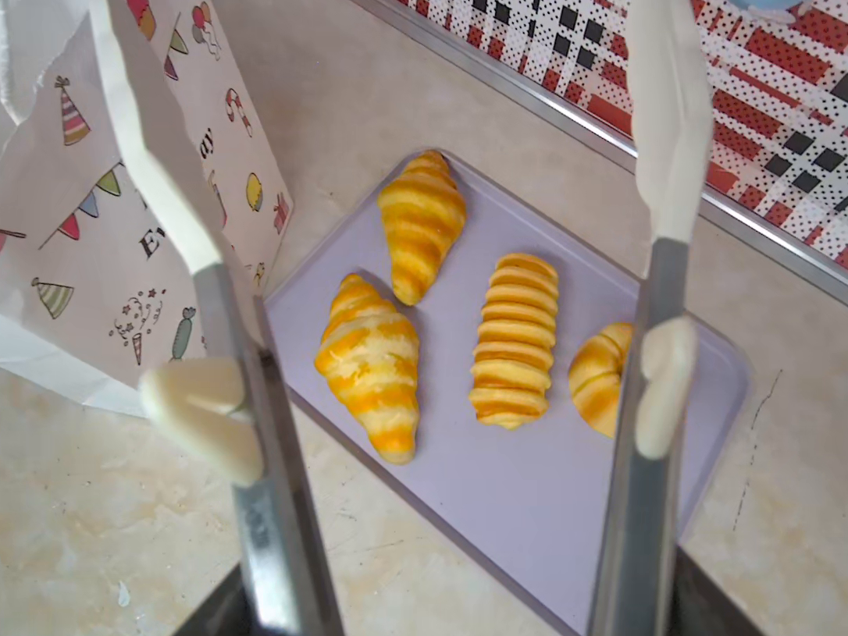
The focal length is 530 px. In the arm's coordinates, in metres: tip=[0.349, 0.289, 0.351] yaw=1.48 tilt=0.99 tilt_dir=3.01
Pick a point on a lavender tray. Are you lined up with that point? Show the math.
Lavender tray: pixel (511, 505)
Going straight down, the gripper lands at: (430, 611)
Error right in the picture ≈ 0.061 m
Error up in the picture ≈ 0.069 m
Picture right, in the arm's axes = (cos(yaw), sin(yaw)) = (cos(1.48), sin(1.48)) = (0.091, 0.996)
Picture up, in the arm's axes = (-sin(yaw), cos(yaw)) = (-0.996, 0.091)
Move = error right · picture right + error up · picture up = 0.061 · (0.091, 0.996) + 0.069 · (-0.996, 0.091) = (-0.063, 0.067) m
Target = tip + move = (0.349, 0.289) + (-0.063, 0.067) = (0.286, 0.356) m
Length of the move = √((-0.063)² + 0.067²) = 0.092 m
Lined up (within 0.02 m)? 0.092 ≥ 0.02, so no
